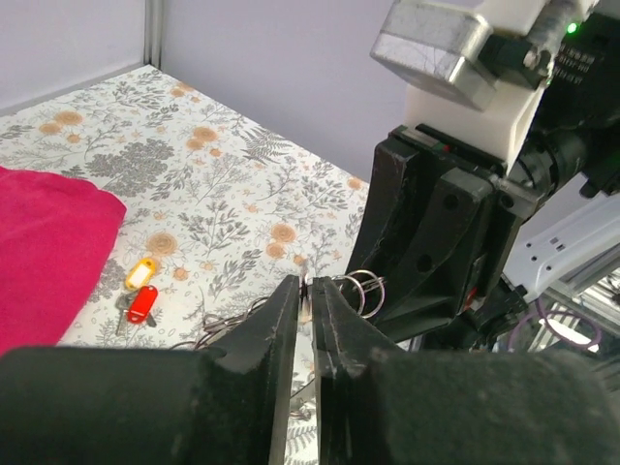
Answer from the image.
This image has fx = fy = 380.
required lateral move for the yellow tag at pixel <145, 268> ... left
the red cloth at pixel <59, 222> offset from gripper (L/R) ... left 11.8 in
left or right from the jaws to the red tag at pixel <140, 307> ... left
the yellow tag at pixel <145, 268> depth from viewpoint ... 18.6 in
end effector to the red tag at pixel <140, 307> axial ... 5.3 in
